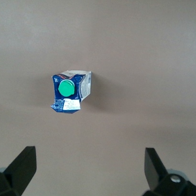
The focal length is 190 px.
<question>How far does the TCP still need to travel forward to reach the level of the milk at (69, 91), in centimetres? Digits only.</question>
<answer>20.6</answer>
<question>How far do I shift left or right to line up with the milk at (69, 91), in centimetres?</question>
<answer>5.6 to the left</answer>
